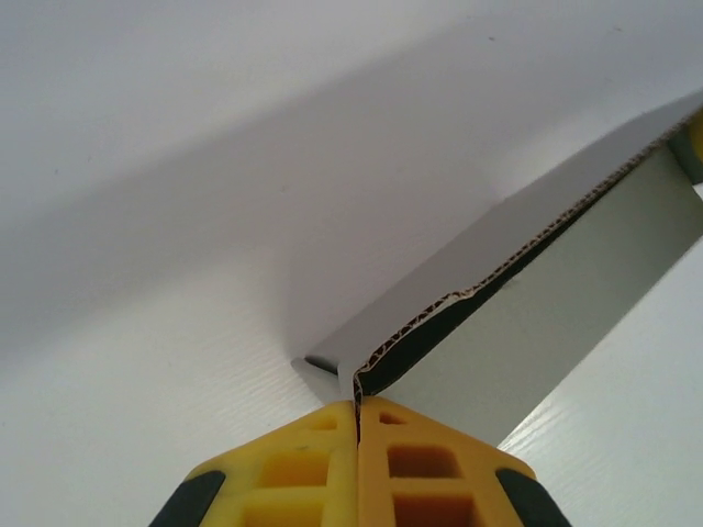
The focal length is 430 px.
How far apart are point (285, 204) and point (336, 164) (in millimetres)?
37

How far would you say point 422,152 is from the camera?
251 millimetres

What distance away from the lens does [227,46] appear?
9.20 inches

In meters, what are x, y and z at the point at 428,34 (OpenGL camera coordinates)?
(0.050, 0.141, -0.264)

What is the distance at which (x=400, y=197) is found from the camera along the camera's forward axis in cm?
24.4

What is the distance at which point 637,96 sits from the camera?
294 mm

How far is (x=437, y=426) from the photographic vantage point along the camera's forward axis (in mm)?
76

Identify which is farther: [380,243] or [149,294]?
[380,243]

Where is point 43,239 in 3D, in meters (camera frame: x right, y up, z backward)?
(-0.143, 0.011, -0.201)

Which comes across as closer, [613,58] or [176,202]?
[176,202]

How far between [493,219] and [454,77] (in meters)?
0.091

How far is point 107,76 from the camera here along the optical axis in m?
0.217

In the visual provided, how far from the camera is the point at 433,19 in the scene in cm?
26.6

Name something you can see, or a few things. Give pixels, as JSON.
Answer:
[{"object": "box", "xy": [527, 307]}]

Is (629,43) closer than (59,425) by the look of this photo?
No

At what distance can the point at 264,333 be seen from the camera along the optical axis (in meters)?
0.217

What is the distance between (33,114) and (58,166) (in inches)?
1.11

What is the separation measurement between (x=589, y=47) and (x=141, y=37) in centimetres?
28.2
